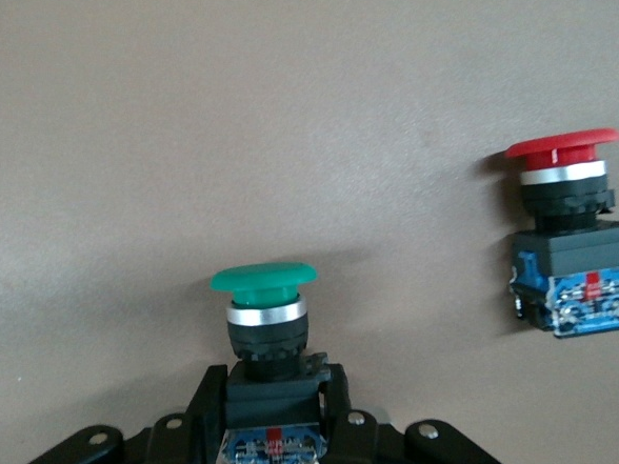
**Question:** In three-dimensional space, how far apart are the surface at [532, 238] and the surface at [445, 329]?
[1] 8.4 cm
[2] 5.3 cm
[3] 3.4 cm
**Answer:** 2

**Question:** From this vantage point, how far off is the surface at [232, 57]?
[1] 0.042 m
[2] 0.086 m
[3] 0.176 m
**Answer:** 3

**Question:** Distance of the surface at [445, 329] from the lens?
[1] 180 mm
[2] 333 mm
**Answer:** 1

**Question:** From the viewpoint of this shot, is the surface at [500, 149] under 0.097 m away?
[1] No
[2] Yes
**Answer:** 1

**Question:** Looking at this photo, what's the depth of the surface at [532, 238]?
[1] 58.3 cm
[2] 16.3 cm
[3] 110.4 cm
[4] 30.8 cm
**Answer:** 2

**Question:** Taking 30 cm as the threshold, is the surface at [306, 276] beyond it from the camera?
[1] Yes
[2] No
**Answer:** 2

